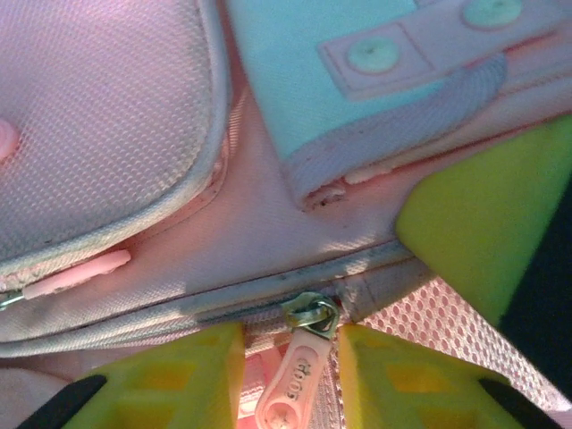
A straight line from the surface at 303,292 to the surface at 449,204 would be 1.5in long.
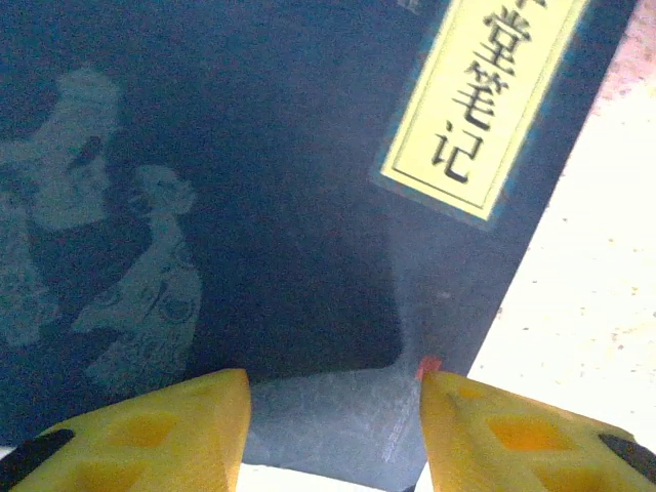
A straight line from the surface at 332,371 to the surface at 55,116 would be 3.1in long.
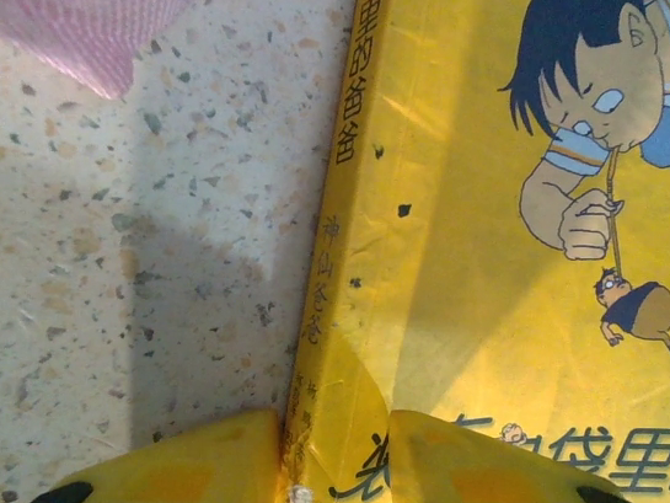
A straight line from the surface at 225,488 to the surface at 48,412 would be 1.2in long.
